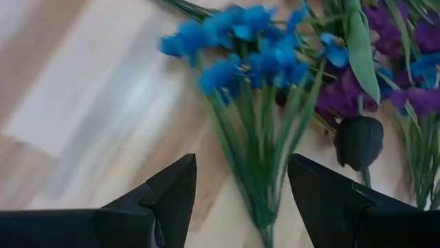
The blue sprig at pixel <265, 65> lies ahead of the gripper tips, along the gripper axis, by 8.2 cm.
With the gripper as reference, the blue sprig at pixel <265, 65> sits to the right.
